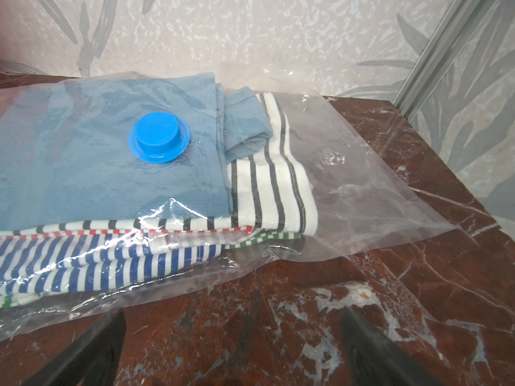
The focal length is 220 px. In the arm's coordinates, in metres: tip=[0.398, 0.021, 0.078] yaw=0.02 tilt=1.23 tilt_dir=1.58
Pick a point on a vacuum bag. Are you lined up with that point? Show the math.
Vacuum bag: at (345, 187)
Where the gripper would land if lowered vertically: (225, 352)
Offset right in the picture ≈ 0.134 m
Offset up in the picture ≈ 0.151 m
Picture right, in the arm's axes = (cos(yaw), sin(yaw)) = (cos(0.02), sin(0.02)) = (1.000, 0.020)
Picture up, in the arm's axes = (-sin(yaw), cos(yaw)) = (-0.020, 1.000)
Move = offset right × picture right + offset up × picture up = 0.134 × (1.000, 0.020) + 0.151 × (-0.020, 1.000) = (0.131, 0.154) m
New position = tip + move = (0.398, 0.021) + (0.131, 0.154) = (0.529, 0.175) m
Length of the move = √(0.131² + 0.154²) = 0.202 m
Lined up (within 0.02 m)? 0.202 ≥ 0.02, so no
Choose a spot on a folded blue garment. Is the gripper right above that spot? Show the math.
Folded blue garment: at (62, 160)
Where the gripper would land if lowered vertically: (225, 352)
Offset right in the picture ≈ -0.148 m
Offset up in the picture ≈ 0.120 m
Picture right, in the arm's axes = (cos(yaw), sin(yaw)) = (cos(0.02), sin(0.02)) = (1.000, 0.020)
Picture up, in the arm's axes = (-sin(yaw), cos(yaw)) = (-0.020, 1.000)
Move = offset right × picture right + offset up × picture up = -0.148 × (1.000, 0.020) + 0.120 × (-0.020, 1.000) = (-0.150, 0.117) m
New position = tip + move = (0.398, 0.021) + (-0.150, 0.117) = (0.248, 0.138) m
Length of the move = √((-0.150)² + 0.117²) = 0.190 m
Lined up (within 0.02 m)? 0.190 ≥ 0.02, so no
